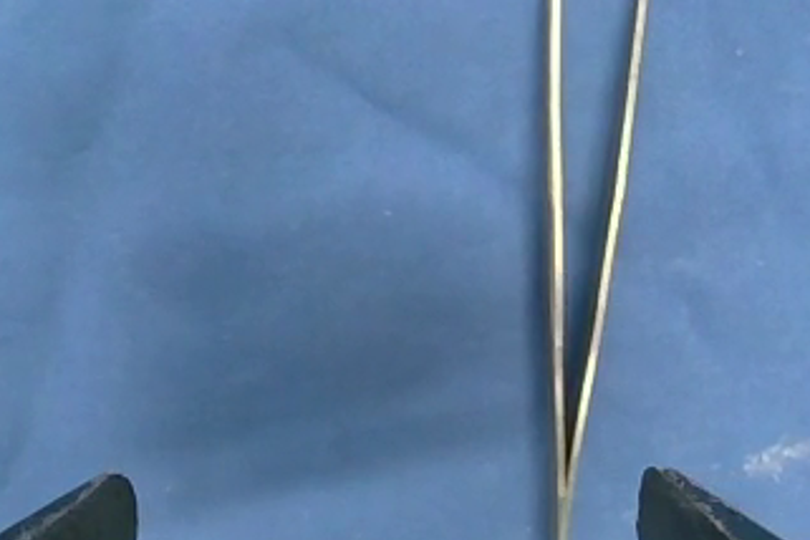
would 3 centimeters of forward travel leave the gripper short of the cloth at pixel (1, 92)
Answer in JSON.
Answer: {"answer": true}
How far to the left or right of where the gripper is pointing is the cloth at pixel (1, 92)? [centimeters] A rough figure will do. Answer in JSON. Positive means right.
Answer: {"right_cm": -6}
